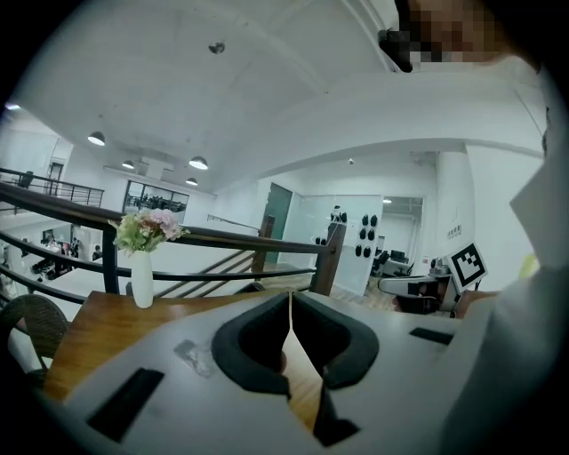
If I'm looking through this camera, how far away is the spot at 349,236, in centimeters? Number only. 308.7
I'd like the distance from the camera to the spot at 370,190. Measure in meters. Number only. 2.862
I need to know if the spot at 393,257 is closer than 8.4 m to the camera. yes
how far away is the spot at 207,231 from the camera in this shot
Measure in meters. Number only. 0.557
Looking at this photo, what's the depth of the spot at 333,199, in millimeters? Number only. 3568
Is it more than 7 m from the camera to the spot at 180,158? no
